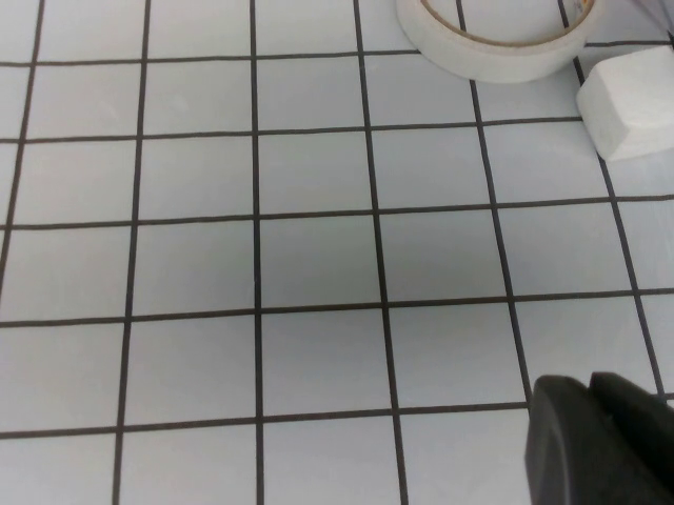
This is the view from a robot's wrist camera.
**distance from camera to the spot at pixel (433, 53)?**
Depth: 294 millimeters.

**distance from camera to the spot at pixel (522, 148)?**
Depth: 281 millimeters.

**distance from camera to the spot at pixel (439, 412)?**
Depth: 235 millimeters.

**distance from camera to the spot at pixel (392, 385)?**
Depth: 239 millimeters.

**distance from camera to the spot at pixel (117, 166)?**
Depth: 274 millimeters.

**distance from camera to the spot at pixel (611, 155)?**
Depth: 271 millimeters.

